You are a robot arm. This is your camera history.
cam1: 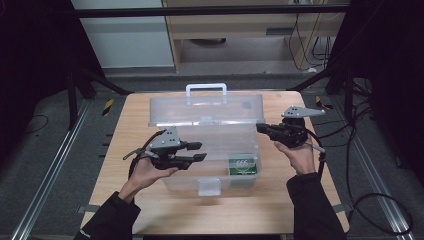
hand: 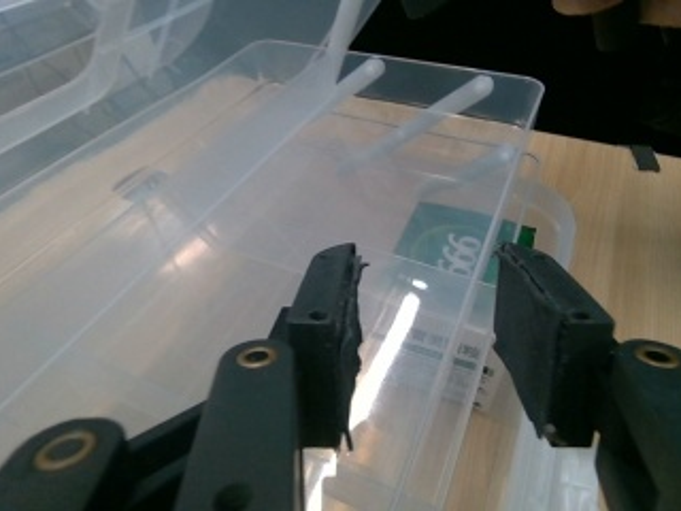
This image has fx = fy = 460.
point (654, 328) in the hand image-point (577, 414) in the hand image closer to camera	point (577, 414) in the hand image
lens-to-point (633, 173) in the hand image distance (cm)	43.8
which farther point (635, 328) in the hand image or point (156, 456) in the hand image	point (635, 328) in the hand image
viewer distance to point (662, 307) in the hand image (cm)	31.6
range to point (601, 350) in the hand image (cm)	7.3
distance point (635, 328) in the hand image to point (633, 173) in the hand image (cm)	20.7
